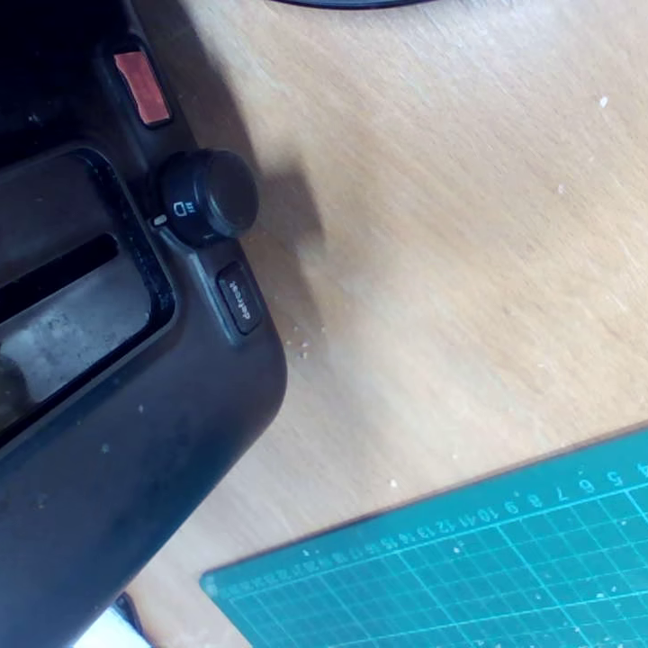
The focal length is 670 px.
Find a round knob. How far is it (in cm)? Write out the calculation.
Location: (210, 190)
Edge pixels: (165, 204), (257, 188)
Span in the image = √((257 − 165)² + (204 − 188)²) = 93 px
Physical span ≈ 3.6 cm
Distance = focal length × physical span / span in the image = 670 × 3.6 / 93 = 25.9 cm
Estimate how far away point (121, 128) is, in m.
0.236
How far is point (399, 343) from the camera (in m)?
0.328
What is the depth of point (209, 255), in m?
0.271
